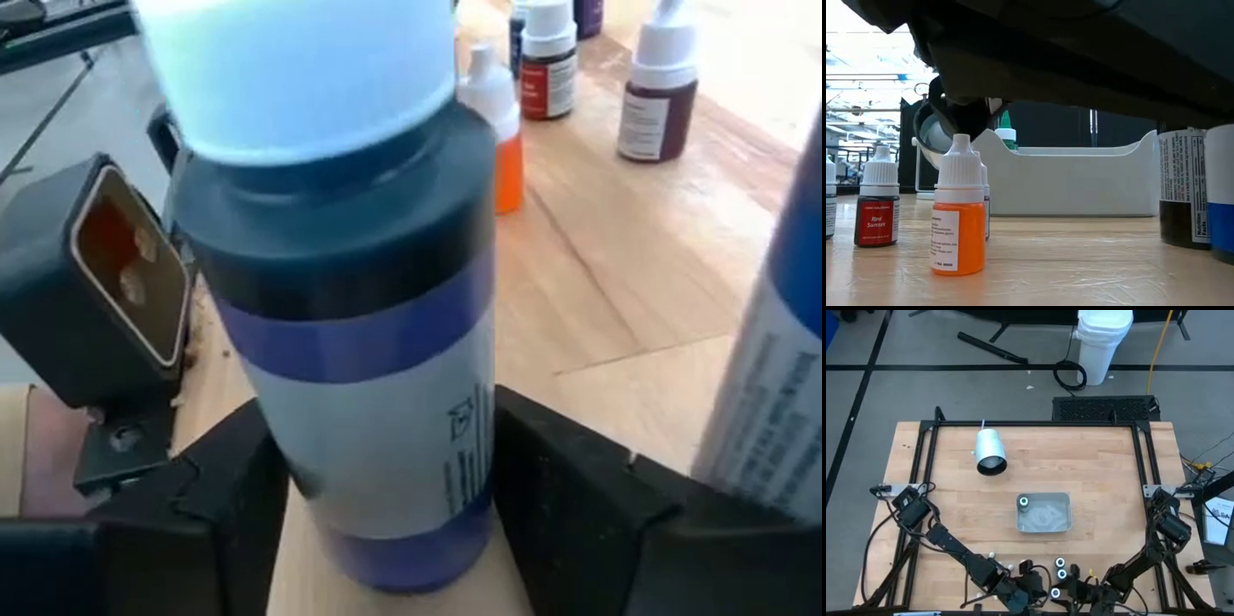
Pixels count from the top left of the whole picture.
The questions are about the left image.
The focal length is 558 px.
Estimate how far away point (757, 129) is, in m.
0.17
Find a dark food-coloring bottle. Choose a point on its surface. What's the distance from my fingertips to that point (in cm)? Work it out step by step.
Where the fingertips would meet: at (388, 405), depth ~ 10.9 cm
Dark food-coloring bottle: at (339, 293), depth ~ 5.4 cm
Forward = object depth - fingertip depth = 5.4 - 10.9 = -5.5 cm
Right of the fingertips ~ -1.0 cm
Down from the fingertips ~ -2.0 cm
Total distance = sqrt(forward**2 + right**2 + down**2) = sqrt((-5.5)**2 + (-1.0)**2 + (-2.0)**2) = 5.9 cm
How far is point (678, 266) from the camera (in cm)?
13.9
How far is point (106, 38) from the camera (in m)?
0.49
